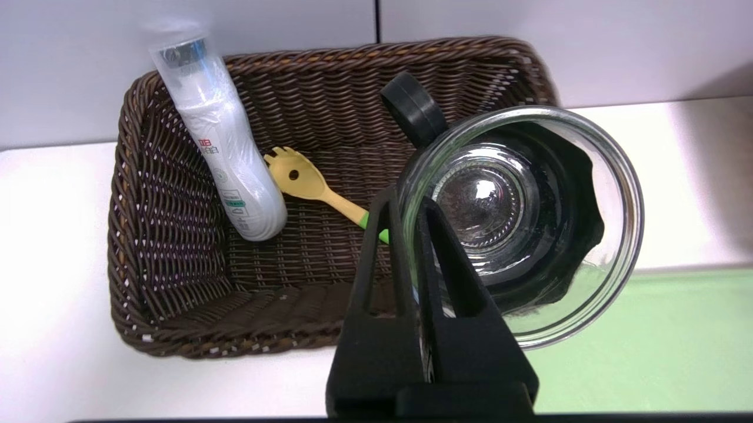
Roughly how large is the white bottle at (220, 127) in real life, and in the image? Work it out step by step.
Actual size ≈ 14.7 cm
Edge pixels: (179, 42), (272, 236)
Size in the image = √((272 − 179)² + (236 − 42)²) = 215 px
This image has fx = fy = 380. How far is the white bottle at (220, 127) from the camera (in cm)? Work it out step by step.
Distance = focal length × actual size ÷ size in the image = 380 × 14.7 ÷ 215 = 26.0 cm
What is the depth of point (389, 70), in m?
0.276
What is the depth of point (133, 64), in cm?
27.6
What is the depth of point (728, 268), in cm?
31.9
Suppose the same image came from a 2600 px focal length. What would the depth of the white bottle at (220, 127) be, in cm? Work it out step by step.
Distance = focal length × actual size ÷ size in the image = 2600 × 14.7 ÷ 215 = 177.8 cm
